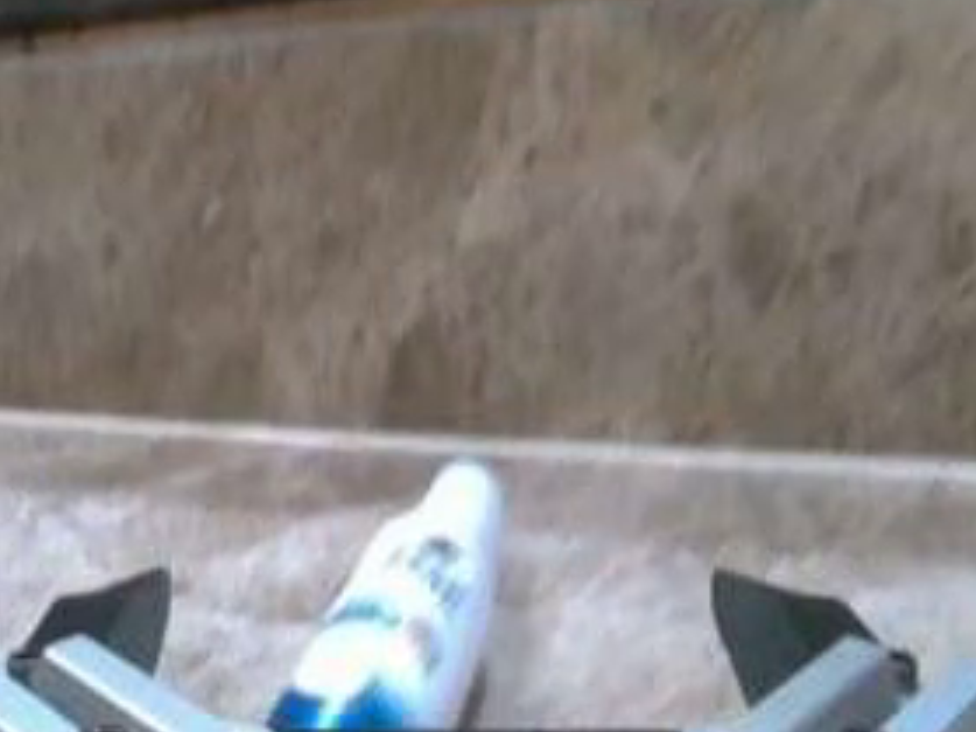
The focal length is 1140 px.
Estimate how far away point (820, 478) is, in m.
0.37
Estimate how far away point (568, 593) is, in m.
0.34
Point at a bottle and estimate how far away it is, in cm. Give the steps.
Location: (404, 604)
Opposite edges: (347, 578), (485, 655)
Span in pixels = √((485 - 347)² + (655 - 578)²) = 158 px
True span ≈ 3.8 cm
Depth = focal length · true span / span in pixels = 1140 · 3.8 / 158 = 27.4 cm
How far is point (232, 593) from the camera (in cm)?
37.2
